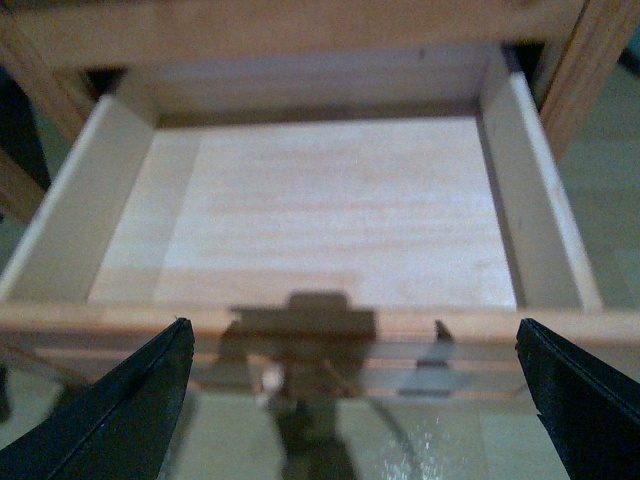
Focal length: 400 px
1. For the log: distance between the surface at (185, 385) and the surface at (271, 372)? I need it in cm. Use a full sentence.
The distance of the surface at (185, 385) from the surface at (271, 372) is about 14.6 cm.
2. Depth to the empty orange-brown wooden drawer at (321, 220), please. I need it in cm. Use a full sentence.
The range from the camera to the empty orange-brown wooden drawer at (321, 220) is 34.5 cm.
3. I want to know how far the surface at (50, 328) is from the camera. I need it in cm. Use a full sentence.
The surface at (50, 328) appears at a camera distance of 20.4 cm.
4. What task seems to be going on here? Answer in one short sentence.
The gripper seems to be opening or closing a wooden drawer.
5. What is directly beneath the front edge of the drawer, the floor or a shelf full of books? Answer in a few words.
The floor
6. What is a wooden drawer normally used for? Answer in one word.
Storage
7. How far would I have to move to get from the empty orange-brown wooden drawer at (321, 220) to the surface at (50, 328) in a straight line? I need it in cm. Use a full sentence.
The vector from the empty orange-brown wooden drawer at (321, 220) to the surface at (50, 328) has a length of 20.9 cm.
